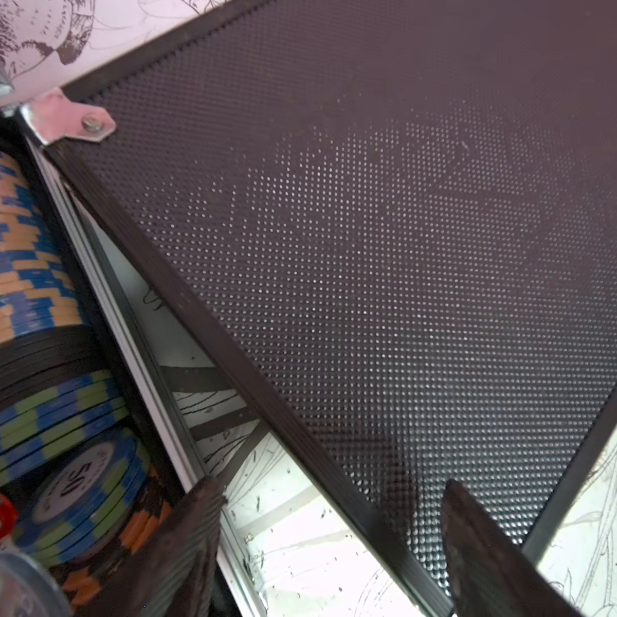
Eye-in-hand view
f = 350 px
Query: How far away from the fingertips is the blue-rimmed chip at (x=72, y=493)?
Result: around 82 mm
